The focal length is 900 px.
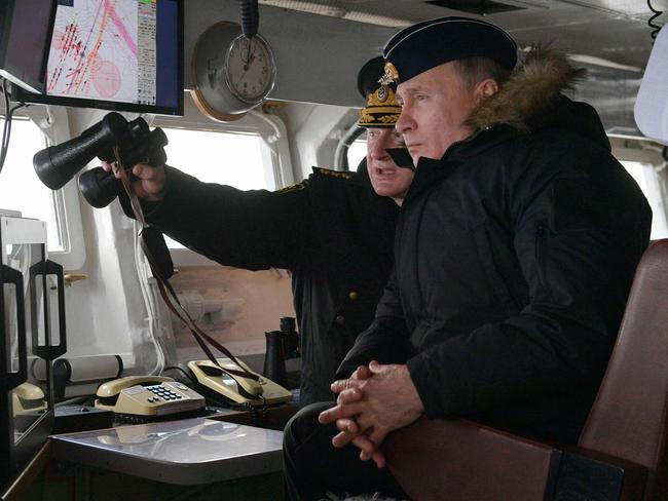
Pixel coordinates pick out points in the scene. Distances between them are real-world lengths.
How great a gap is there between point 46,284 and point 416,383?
1041 millimetres

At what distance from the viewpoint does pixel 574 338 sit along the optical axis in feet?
4.46

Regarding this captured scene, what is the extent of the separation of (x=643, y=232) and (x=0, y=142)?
2.23 metres

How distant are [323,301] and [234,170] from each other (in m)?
1.33

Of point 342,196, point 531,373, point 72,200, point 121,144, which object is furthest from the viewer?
point 72,200

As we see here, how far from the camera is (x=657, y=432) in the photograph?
1157 mm

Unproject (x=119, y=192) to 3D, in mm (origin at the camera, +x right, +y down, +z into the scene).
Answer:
(-536, -145, 2244)

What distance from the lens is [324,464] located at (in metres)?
1.72

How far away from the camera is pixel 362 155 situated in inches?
161

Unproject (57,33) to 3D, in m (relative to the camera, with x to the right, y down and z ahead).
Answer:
(-0.72, -0.57, 2.34)

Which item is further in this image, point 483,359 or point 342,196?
point 342,196

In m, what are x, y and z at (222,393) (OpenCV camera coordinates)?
(-0.34, 0.44, 2.75)

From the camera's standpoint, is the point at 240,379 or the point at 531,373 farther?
the point at 240,379

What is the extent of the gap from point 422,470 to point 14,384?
0.80 m

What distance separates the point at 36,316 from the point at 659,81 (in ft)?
4.90

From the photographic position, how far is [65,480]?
2.22 metres

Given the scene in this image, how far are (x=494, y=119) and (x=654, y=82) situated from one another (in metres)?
0.54

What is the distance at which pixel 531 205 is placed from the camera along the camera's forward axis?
1.45 m

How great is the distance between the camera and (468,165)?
1.61 metres

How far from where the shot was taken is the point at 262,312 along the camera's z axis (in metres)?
3.55

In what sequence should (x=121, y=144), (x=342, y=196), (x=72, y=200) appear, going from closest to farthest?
(x=121, y=144), (x=342, y=196), (x=72, y=200)

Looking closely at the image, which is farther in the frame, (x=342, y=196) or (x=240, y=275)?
(x=240, y=275)

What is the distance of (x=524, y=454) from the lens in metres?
1.23
